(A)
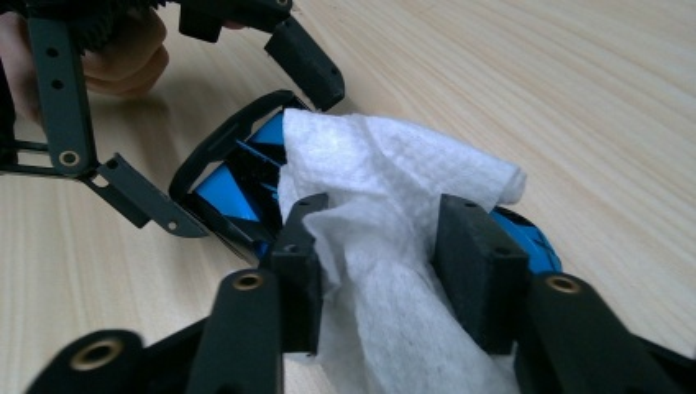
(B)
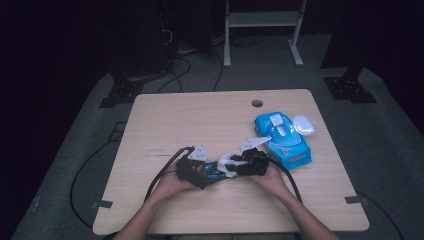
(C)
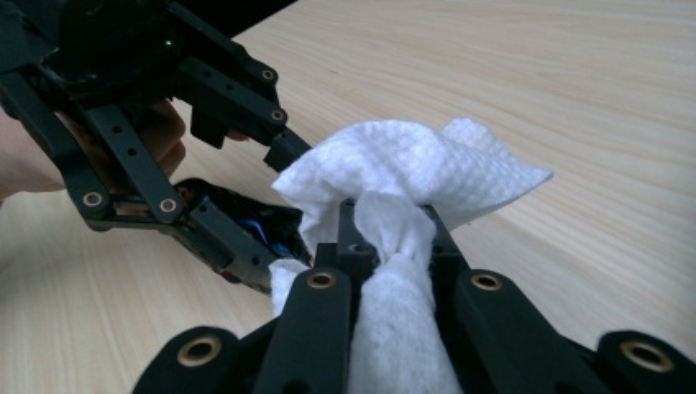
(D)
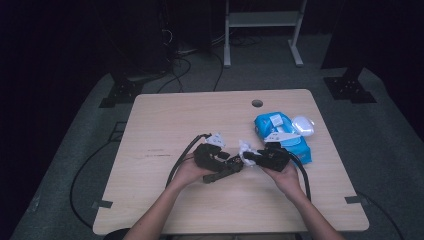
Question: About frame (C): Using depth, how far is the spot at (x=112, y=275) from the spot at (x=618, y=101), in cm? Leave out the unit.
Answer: 35.8

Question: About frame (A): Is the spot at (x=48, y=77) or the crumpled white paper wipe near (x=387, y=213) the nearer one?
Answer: crumpled white paper wipe near (x=387, y=213)

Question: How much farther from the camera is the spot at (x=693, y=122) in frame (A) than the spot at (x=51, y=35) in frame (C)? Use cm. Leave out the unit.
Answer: 3.6

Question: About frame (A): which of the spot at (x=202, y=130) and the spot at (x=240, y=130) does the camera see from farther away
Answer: spot at (x=202, y=130)

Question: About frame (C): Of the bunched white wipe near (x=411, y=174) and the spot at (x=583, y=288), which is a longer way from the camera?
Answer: spot at (x=583, y=288)

